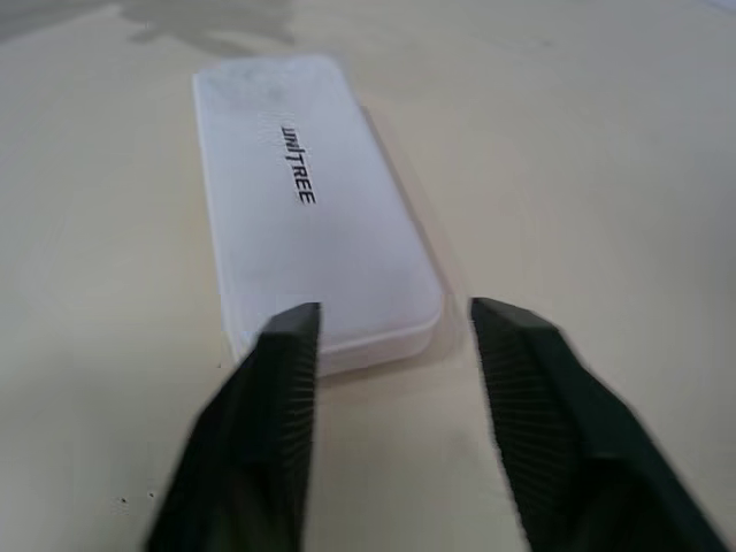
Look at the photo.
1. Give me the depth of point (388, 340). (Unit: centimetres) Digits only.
14.2
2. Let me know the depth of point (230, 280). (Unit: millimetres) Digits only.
156
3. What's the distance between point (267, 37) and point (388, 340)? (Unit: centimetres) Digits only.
26.0
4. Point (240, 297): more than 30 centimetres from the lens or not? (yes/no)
No
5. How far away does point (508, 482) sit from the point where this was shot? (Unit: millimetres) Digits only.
79
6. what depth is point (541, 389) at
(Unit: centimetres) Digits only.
6.7
